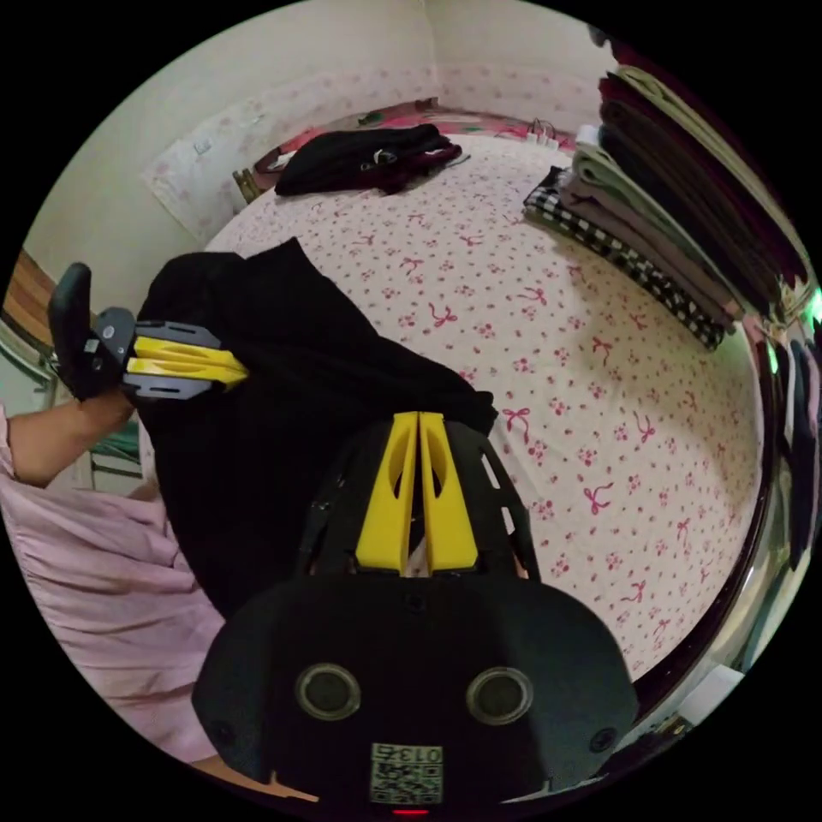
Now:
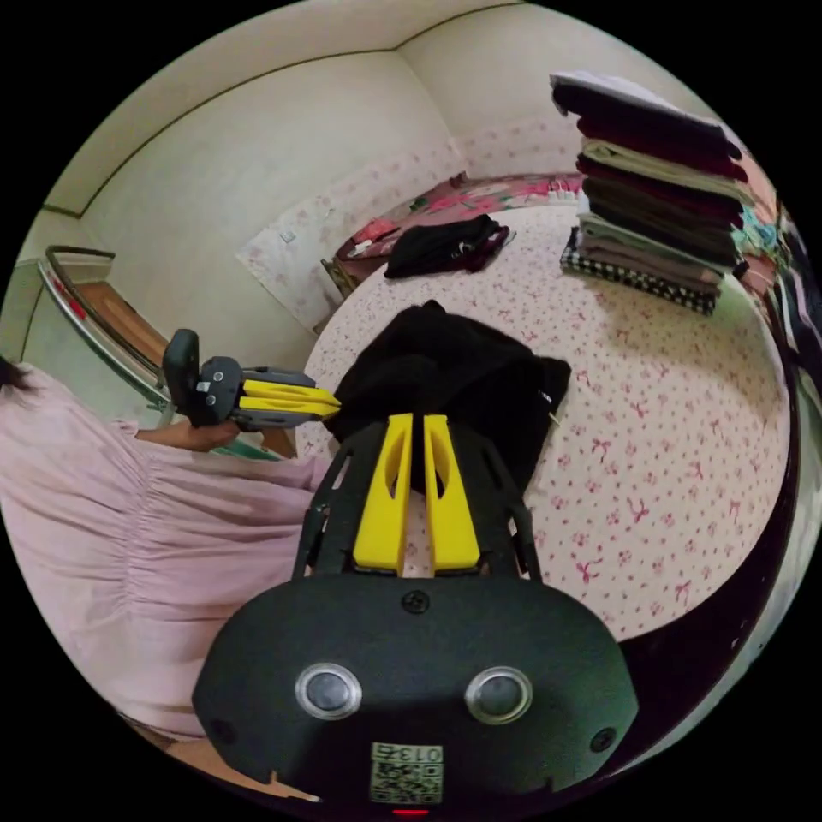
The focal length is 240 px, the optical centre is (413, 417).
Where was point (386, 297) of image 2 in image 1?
[265, 222]
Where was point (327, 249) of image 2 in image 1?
[245, 160]
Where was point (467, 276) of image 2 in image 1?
[378, 199]
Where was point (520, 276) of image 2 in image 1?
[456, 209]
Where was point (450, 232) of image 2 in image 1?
[374, 138]
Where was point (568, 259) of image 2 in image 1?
[539, 202]
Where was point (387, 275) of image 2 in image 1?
[278, 191]
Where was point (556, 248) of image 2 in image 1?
[522, 186]
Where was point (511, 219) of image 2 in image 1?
[469, 143]
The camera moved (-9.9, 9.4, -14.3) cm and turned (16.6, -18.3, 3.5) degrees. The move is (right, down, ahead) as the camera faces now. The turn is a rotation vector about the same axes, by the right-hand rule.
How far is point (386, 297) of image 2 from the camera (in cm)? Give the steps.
In image 1: (265, 222)
Lens distortion: too large to triangulate
Depth ≈ 62.4 cm
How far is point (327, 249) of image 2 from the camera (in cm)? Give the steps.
In image 1: (245, 160)
Lens distortion: too large to triangulate
Depth ≈ 147.3 cm
